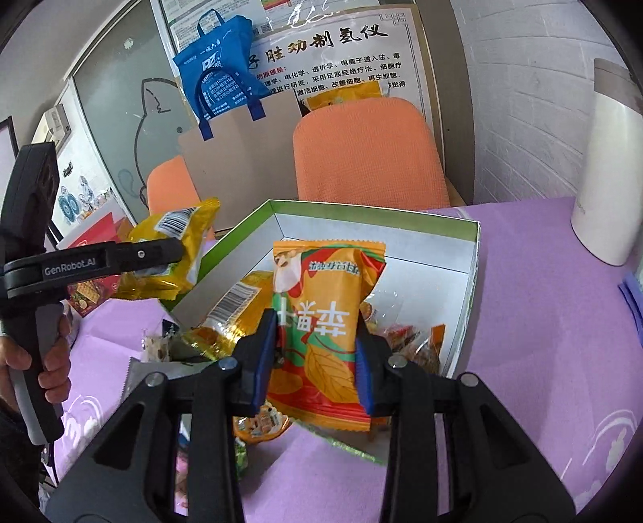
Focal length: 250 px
| farther from lens, the point at x=159, y=108 or the point at x=410, y=174 | point at x=159, y=108 |
| foreground pick, the point at x=349, y=398 vs the point at x=401, y=255 | point at x=349, y=398 |
| straight-line distance the point at x=410, y=174 to the point at x=186, y=191 (m) | 0.755 |
| the point at x=401, y=255 ↔ the point at x=349, y=398 distance (m) | 0.211 |
